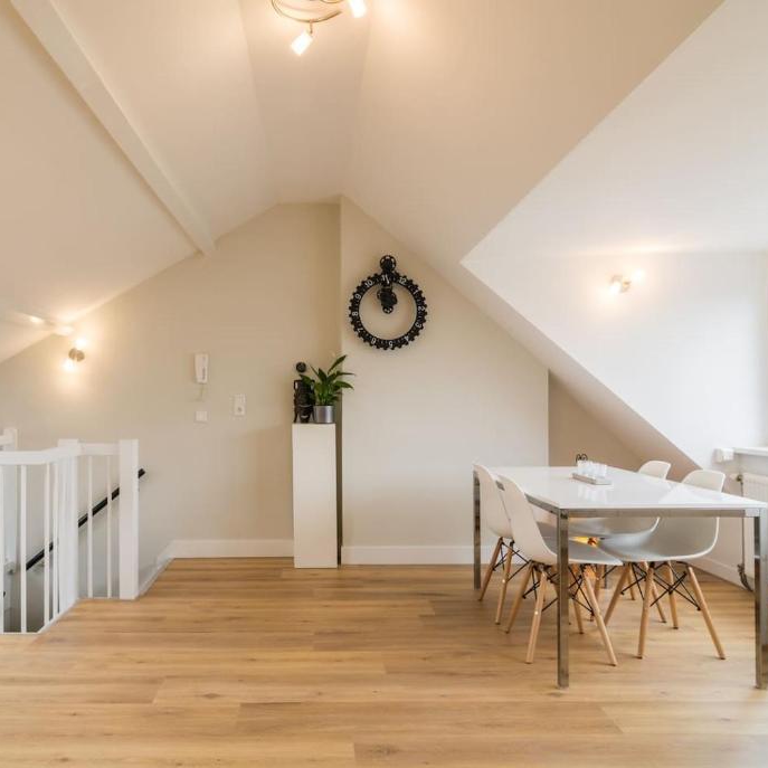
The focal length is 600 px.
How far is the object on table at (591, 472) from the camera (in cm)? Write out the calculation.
Endpoints: (572, 472), (611, 481)
True size ≈ 22.6 cm
Apparent size = √((611 - 572)² + (481 - 472)²) = 40 px
Distance from the camera = focal length × true size / apparent size = 600 × 22.6 / 40 = 339.0 cm
